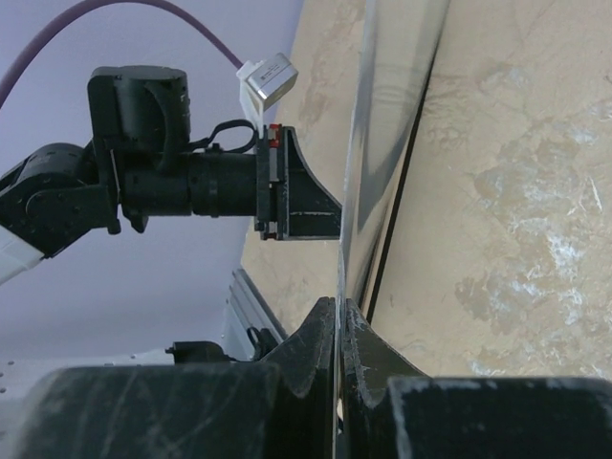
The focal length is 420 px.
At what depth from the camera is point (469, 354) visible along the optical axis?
291 millimetres

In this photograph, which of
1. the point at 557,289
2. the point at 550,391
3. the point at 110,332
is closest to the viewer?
the point at 550,391

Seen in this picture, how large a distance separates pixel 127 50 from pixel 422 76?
0.468 meters

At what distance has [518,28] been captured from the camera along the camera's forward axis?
0.953 feet

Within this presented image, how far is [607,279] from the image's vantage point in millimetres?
213

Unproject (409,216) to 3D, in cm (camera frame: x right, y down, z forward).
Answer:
(9.5, -1.2, 37.2)

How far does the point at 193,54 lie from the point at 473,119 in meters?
0.509

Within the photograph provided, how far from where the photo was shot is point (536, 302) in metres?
0.249

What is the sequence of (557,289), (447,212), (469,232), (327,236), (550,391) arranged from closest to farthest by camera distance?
(550,391), (557,289), (469,232), (447,212), (327,236)

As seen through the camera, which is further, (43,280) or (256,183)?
(43,280)

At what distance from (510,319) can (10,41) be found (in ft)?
2.291

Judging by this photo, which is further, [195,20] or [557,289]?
[195,20]

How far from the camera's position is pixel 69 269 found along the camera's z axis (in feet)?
2.324

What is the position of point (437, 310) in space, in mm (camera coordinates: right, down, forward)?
(106, 65, 324)

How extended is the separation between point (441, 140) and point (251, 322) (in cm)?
46.4

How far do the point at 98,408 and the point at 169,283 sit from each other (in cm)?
78.6

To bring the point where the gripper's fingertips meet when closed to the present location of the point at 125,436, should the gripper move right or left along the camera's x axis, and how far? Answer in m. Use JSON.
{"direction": "left", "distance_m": 0.025}

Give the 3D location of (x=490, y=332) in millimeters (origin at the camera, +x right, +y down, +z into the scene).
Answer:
(129, 72, 277)

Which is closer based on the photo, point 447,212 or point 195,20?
point 447,212

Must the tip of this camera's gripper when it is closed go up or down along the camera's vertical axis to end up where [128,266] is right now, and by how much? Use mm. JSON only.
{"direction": "down", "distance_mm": 36}

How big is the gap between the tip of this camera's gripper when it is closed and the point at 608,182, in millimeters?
184

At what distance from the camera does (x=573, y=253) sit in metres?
0.232

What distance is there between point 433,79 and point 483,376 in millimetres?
255

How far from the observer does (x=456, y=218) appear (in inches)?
12.63

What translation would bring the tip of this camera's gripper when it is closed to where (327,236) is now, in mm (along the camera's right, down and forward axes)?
(9, -22, 235)

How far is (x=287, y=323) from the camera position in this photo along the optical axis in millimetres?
578

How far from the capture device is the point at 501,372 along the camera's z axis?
0.869 feet
